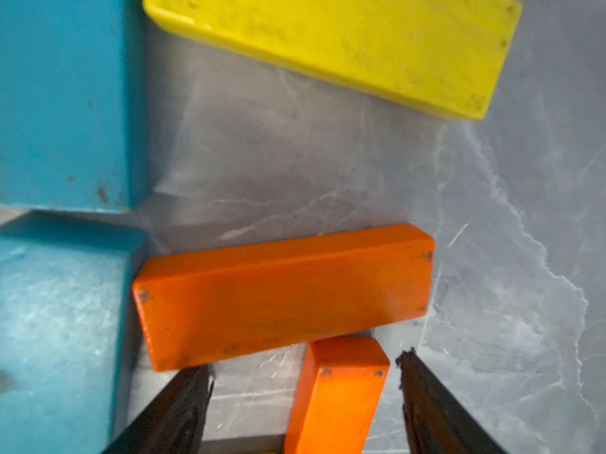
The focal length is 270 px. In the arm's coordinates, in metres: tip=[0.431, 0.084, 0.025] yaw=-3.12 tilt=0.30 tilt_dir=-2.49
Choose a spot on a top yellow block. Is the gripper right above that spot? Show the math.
Top yellow block: pixel (328, 40)
Where the gripper would land: (307, 369)
Error right in the image ≈ 0.002 m
Error up in the image ≈ 0.094 m
Image right, in the arm's axes = (cos(yaw), sin(yaw)) = (cos(-3.12), sin(-3.12)) = (-1.000, -0.022)
Image up, in the arm's axes = (-sin(yaw), cos(yaw)) = (0.022, -1.000)
Move = error right · image right + error up · image up = 0.002 · (-1.000, -0.022) + 0.094 · (0.022, -1.000) = (0.000, -0.094) m
Target = tip + move = (0.431, 0.084) + (0.000, -0.094) = (0.431, -0.010) m
Distance to move = √(0.000² + (-0.094)²) = 0.094 m
Lined up (within 0.02 m)? 0.094 ≥ 0.02, so no
